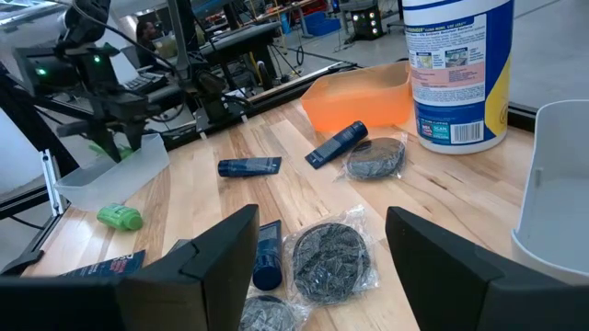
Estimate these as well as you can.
The width of the green bottle is 0.035 m.
In this image, the depth of the green bottle is roughly 0.461 m.
